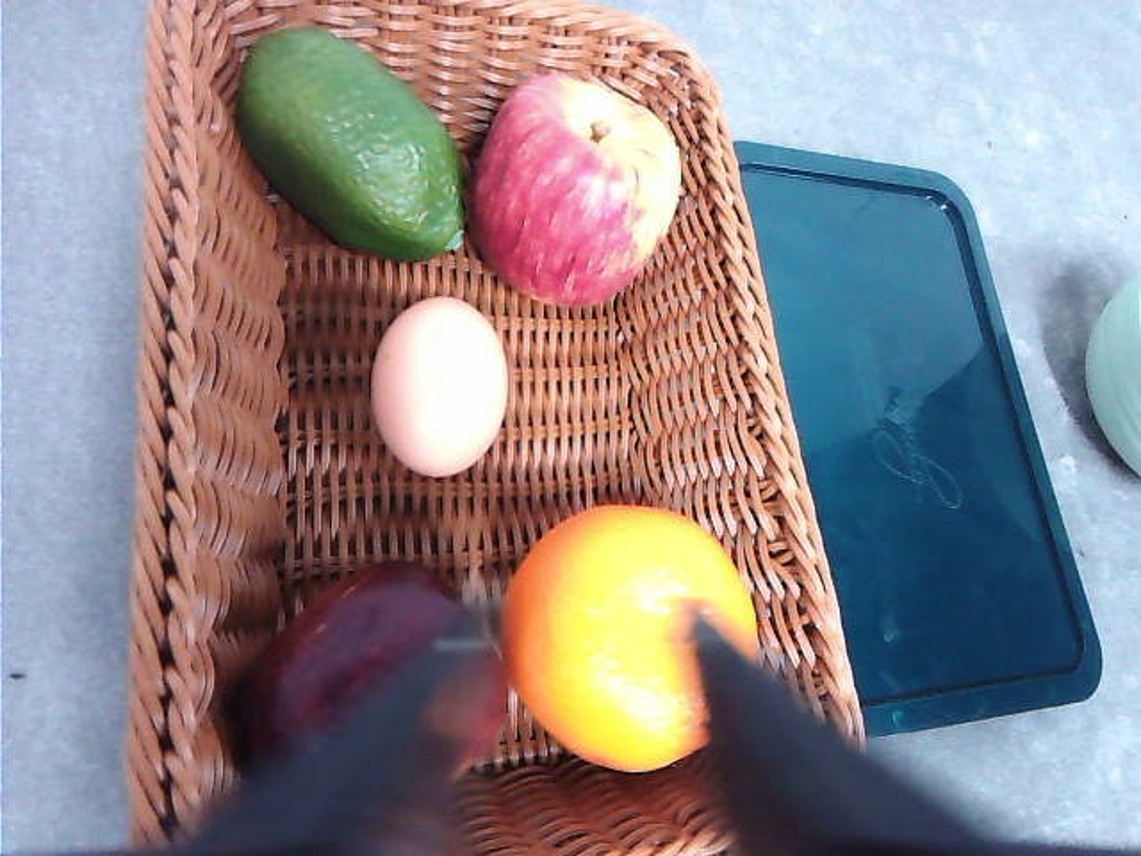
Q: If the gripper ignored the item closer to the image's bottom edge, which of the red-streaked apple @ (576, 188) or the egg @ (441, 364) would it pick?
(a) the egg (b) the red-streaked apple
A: b
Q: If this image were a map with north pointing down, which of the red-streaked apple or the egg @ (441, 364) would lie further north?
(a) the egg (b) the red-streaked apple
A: a
